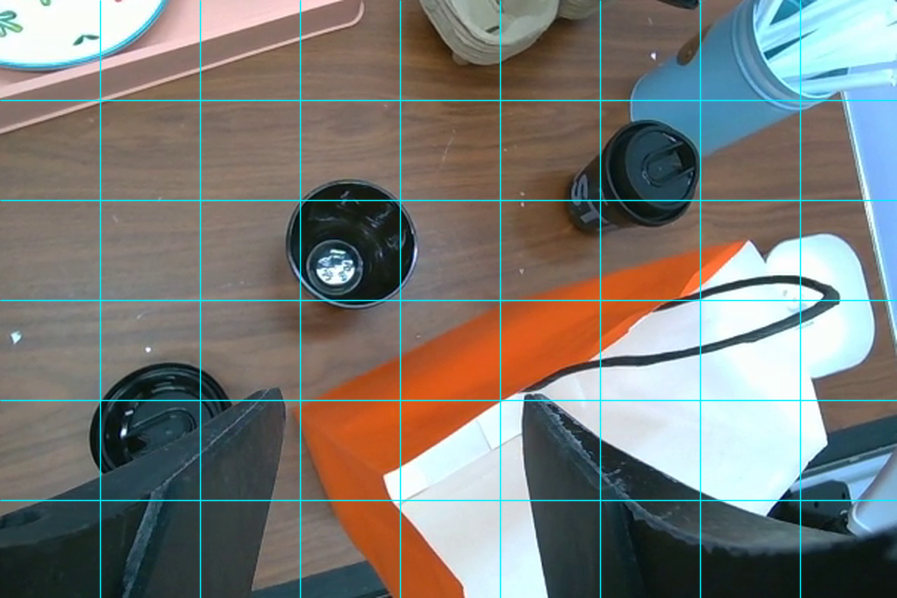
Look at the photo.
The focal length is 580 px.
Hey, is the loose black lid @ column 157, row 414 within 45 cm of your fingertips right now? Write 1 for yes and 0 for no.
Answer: 1
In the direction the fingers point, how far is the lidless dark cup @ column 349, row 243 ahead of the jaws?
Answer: around 28 cm
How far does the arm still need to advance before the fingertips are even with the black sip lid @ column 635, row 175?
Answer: around 30 cm
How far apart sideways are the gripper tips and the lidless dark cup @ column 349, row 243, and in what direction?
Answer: 6 cm to the left
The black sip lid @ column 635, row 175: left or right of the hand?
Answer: right
